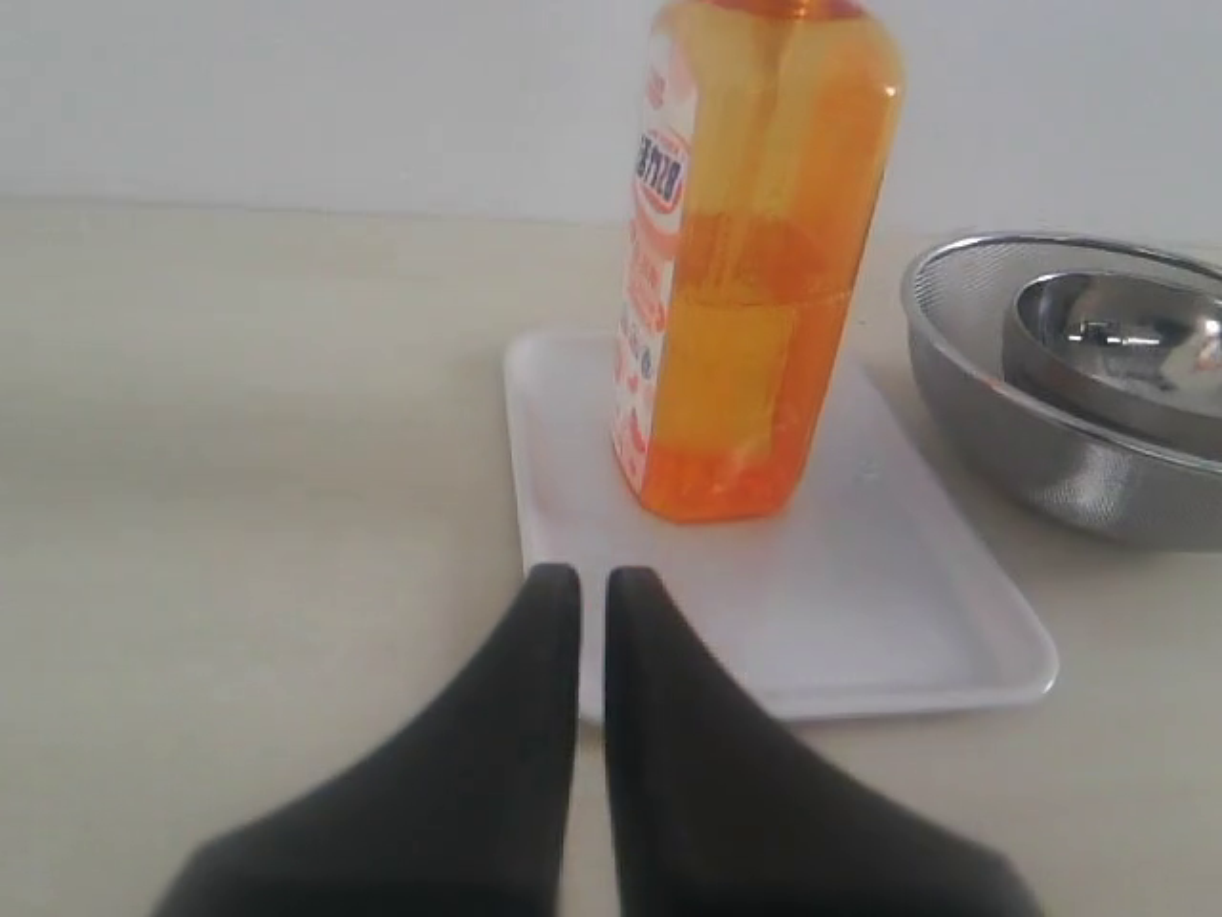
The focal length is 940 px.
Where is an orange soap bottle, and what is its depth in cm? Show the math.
Location: (764, 287)
Edge pixels: (629, 243), (858, 274)
Size in the image = √((858 - 629)² + (274 - 243)²) = 231 px
Physical size ≈ 9.1 cm
Distance = focal length · physical size / size in the image = 940 · 9.1 / 231 = 37.0 cm
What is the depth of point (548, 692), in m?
0.082
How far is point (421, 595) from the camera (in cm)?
36.1
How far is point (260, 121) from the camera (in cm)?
60.4
